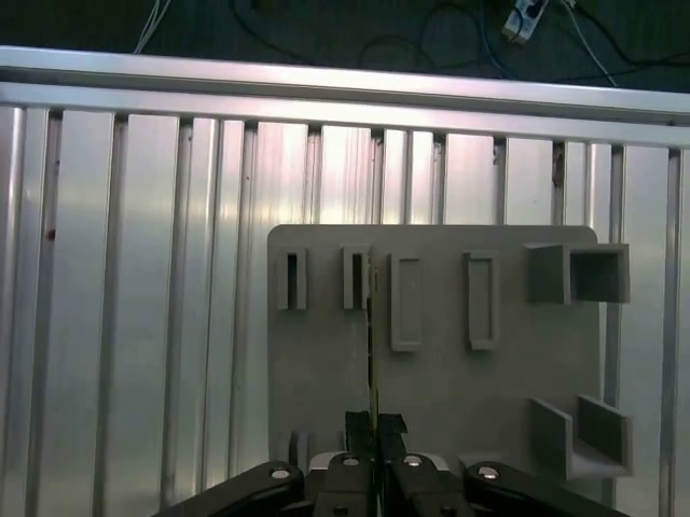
Find the distance between the grey plastic plate near (452,388) and the spot at pixel (566,448). Answer: 6.7 cm
If you measured straight from the spot at pixel (187,30) to the spot at pixel (564,24) with a ruler, what would you get? Answer: 99.7 cm
